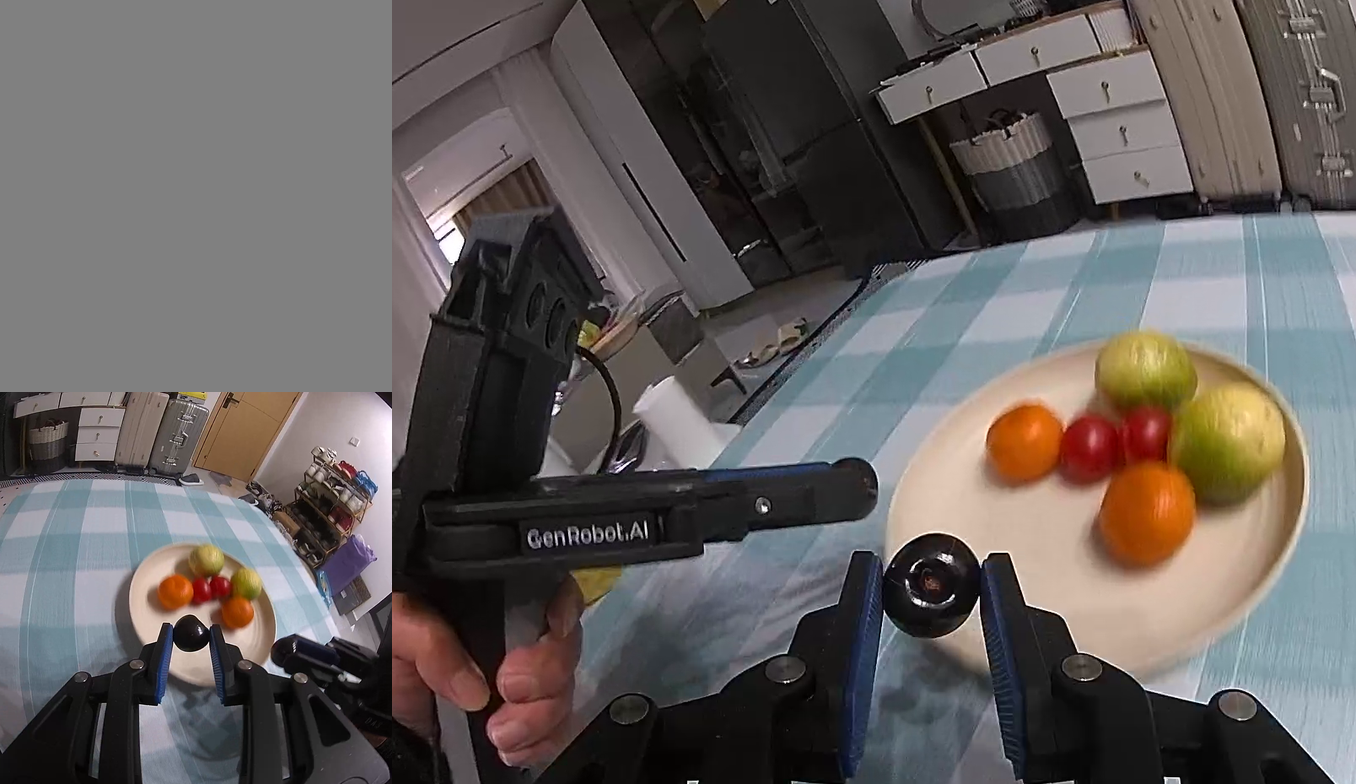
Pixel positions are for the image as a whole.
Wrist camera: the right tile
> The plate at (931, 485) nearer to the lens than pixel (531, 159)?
yes
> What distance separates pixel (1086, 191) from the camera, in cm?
Maybe 202.6 centimetres.
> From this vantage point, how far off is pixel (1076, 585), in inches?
7.8 inches from the camera.
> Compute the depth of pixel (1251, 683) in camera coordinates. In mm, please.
Somewhere near 126 millimetres.
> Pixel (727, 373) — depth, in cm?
The depth is 193.5 centimetres.
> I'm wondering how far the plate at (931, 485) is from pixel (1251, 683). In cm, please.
19.0 centimetres or so.
